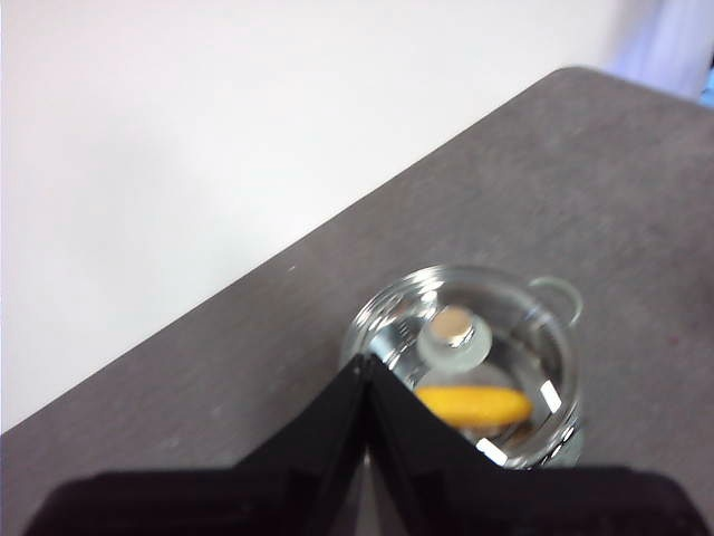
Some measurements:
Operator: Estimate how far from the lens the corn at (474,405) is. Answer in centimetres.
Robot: roughly 53.9 cm
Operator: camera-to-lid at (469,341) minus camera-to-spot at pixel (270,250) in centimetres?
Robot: roughly -39.0 cm
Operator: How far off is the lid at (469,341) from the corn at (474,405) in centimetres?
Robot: roughly 10.0 cm
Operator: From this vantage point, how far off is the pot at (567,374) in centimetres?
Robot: roughly 49.2 cm
